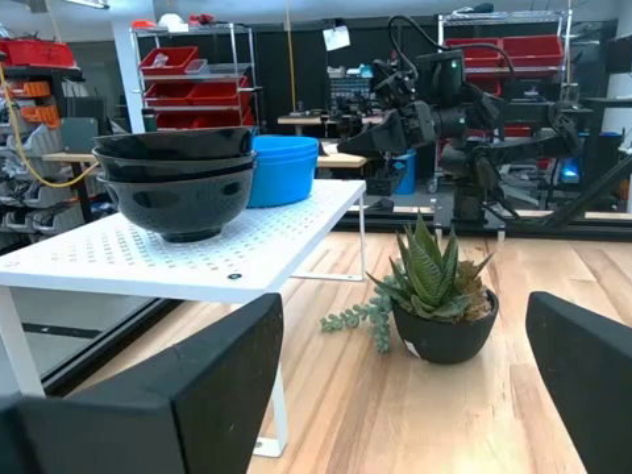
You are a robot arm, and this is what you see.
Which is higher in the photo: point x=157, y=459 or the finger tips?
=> The finger tips.
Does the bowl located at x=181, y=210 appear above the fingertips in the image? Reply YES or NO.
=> YES.
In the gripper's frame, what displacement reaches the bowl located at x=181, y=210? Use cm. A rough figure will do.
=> 15 centimeters left, 3 centimeters down and 20 centimeters forward.
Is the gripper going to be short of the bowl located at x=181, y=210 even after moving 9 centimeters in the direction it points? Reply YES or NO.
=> YES.
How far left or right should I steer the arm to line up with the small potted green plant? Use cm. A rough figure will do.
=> 5 centimeters right.
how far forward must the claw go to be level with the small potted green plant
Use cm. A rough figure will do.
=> 24 centimeters.
